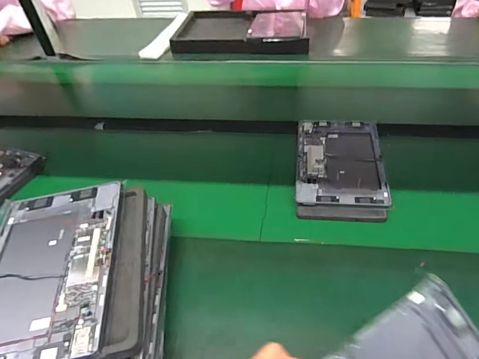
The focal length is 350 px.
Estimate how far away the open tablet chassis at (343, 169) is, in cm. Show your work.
Edge pixels: (343, 121), (343, 209)
Physical span ≈ 17.5 cm
Span in the image = 209 − 121 = 88 px
Distance from the camera = focal length × physical span / span in the image = 350 × 17.5 / 88 = 69.6 cm
